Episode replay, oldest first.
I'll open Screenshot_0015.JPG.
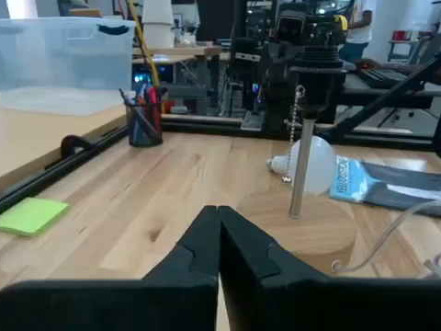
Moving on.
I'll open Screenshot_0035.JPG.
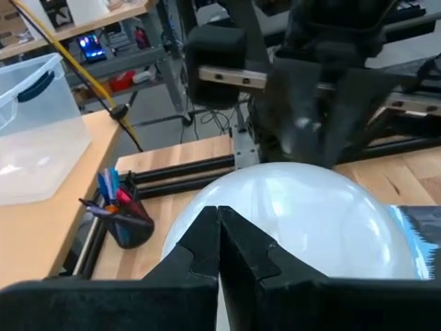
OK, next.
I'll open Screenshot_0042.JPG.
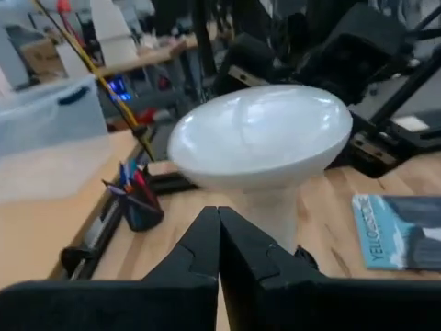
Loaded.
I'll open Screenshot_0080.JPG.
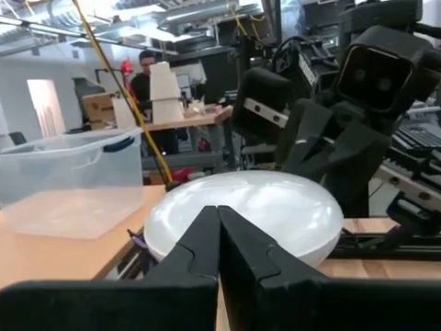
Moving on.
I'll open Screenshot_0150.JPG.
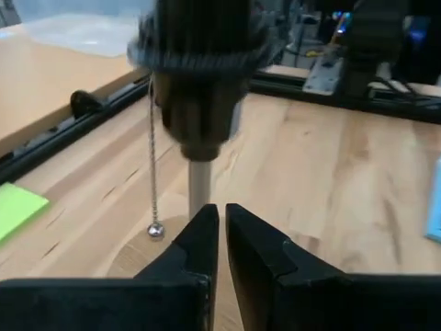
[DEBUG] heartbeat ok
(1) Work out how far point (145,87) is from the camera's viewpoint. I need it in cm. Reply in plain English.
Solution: The distance between the lens and point (145,87) is 56.6 cm.
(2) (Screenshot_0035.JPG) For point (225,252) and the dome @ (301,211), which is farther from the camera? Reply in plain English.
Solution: From the camera's viewpoint, the farther of point (225,252) and the dome @ (301,211) is the dome @ (301,211).
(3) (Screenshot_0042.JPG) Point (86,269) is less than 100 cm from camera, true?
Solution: yes
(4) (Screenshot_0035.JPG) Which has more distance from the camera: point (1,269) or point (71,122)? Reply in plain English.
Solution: Of point (71,122) and point (1,269), the more remote from the camera is point (71,122).
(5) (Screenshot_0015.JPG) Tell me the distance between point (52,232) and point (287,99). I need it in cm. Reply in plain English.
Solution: The vector from point (52,232) to point (287,99) has a length of 56.1 cm.
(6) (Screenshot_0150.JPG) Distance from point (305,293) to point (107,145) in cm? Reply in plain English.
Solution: Between point (107,145) and point (305,293), the distance is 41.2 cm.
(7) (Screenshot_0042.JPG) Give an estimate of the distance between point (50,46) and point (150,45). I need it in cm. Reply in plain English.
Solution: The real-world distance between point (50,46) and point (150,45) is approximately 80.4 cm.
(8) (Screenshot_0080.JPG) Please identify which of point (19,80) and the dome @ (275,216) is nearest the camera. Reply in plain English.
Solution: Of point (19,80) and the dome @ (275,216), the camera is closer to the dome @ (275,216).
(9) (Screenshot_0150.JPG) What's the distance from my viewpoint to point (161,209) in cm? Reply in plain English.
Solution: Point (161,209) is at a depth of 31.9 cm.
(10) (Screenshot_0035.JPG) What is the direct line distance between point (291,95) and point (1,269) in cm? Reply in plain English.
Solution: Going straight from point (291,95) to point (1,269) covers 66.0 cm.
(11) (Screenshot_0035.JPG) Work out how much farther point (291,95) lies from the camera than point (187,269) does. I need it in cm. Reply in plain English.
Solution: Subtracting the depth of point (187,269) from that of point (291,95) gives 13.4 cm.
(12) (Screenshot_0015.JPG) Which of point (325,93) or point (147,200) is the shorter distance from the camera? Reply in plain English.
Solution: Between point (147,200) and point (325,93), the nearer to the camera turns out to be point (325,93).
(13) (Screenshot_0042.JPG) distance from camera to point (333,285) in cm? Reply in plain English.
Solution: Point (333,285) lies at roughly 3.7 cm from the camera.
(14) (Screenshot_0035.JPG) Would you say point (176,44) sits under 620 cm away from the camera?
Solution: yes
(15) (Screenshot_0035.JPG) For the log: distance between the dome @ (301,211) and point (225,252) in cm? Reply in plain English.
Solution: As the crow flies, the dome @ (301,211) to point (225,252) is 4.9 cm.
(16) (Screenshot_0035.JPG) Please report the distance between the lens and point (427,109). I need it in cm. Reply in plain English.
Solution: Measured from the camera, point (427,109) is 20.9 cm away.
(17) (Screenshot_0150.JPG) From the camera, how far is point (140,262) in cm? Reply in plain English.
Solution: Seen from the camera, point (140,262) lies at a depth of 26.4 cm.
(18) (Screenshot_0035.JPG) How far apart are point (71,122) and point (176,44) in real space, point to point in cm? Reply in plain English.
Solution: The real-world distance between point (71,122) and point (176,44) is approximately 192.1 cm.
